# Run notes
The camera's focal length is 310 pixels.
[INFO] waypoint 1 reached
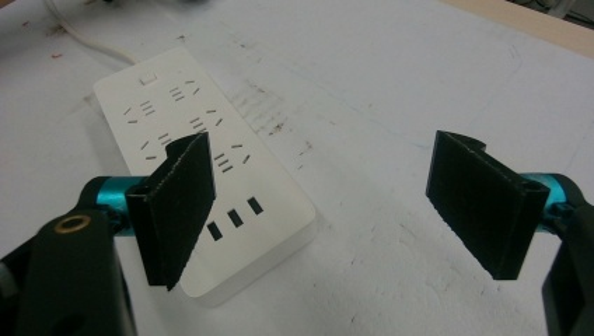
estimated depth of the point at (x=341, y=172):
0.230 metres
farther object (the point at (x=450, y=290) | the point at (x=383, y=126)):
The point at (x=383, y=126)
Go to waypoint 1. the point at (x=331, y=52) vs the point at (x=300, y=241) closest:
The point at (x=300, y=241)
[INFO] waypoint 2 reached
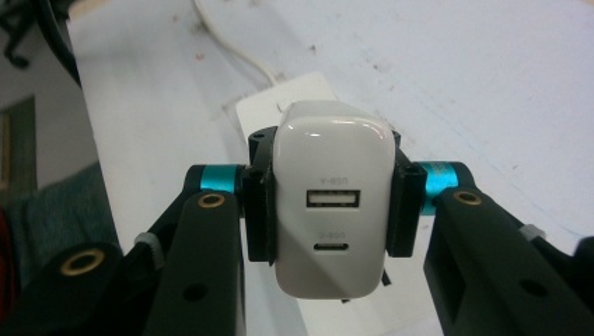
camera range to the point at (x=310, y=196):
0.090 metres
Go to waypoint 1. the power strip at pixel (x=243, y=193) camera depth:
0.189 metres
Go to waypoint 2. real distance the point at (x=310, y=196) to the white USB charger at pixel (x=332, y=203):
0.007 metres
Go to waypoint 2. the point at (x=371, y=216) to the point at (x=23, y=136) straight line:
1.613 metres
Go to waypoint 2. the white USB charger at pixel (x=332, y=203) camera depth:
0.090 metres
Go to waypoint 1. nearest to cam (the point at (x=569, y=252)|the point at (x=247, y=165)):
The point at (x=569, y=252)
